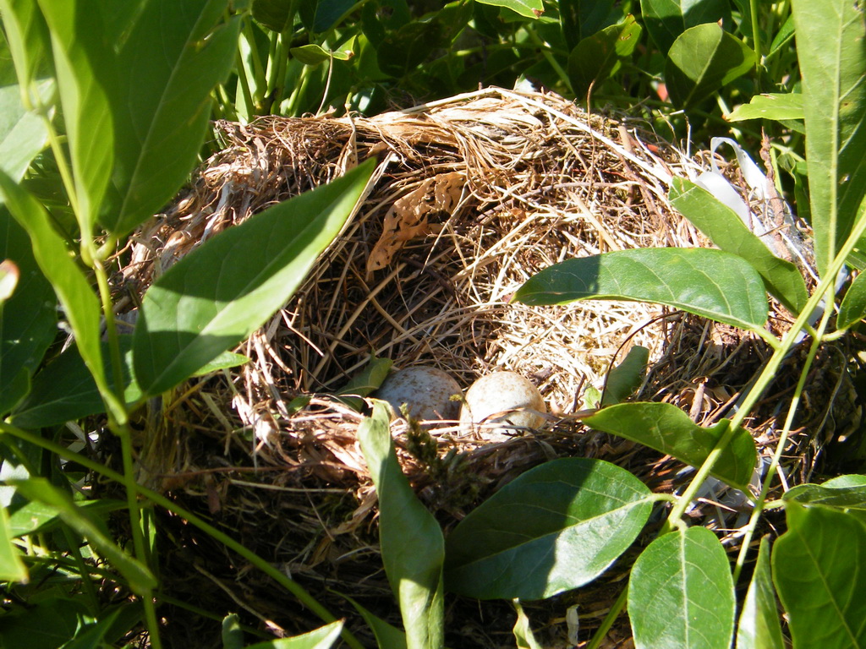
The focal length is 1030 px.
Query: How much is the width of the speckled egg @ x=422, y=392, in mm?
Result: 16 mm
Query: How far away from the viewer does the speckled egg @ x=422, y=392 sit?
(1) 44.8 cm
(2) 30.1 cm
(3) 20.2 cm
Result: 2
